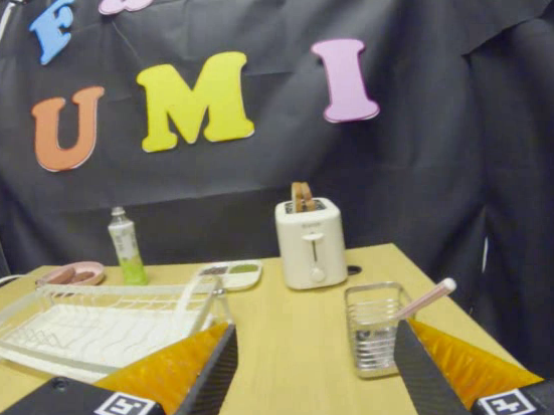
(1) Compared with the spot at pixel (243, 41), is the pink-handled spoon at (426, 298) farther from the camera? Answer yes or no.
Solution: No.
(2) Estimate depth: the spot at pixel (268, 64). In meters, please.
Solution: 0.854
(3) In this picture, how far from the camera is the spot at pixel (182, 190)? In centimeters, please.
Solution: 90.1
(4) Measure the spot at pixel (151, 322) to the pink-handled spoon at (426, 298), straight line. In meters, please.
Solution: 0.427
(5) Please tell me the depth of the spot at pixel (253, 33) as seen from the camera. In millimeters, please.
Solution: 840
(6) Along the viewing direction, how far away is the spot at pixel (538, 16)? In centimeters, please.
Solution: 41.7
